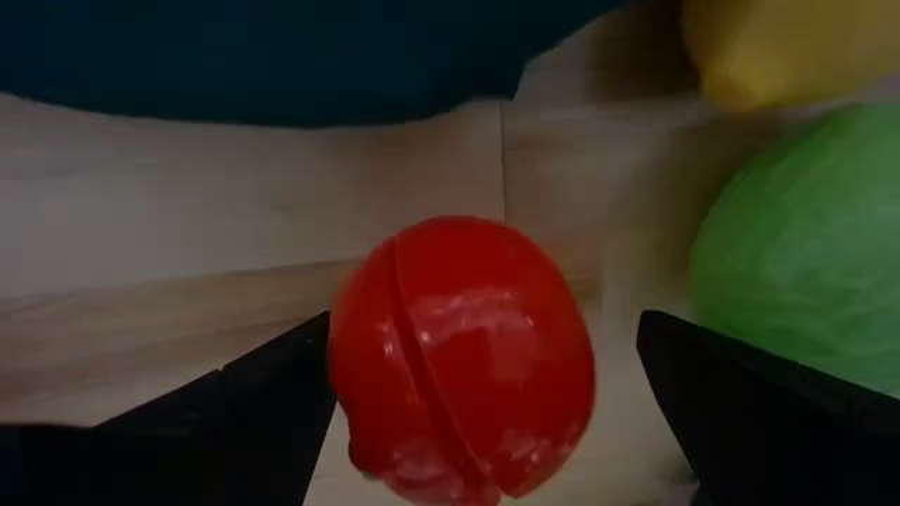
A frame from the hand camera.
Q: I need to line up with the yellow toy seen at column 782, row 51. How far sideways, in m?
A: I'd say 0.044 m to the right.
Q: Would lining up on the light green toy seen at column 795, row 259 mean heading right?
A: yes
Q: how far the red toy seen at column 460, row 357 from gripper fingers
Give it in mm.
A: Distance is 41 mm.
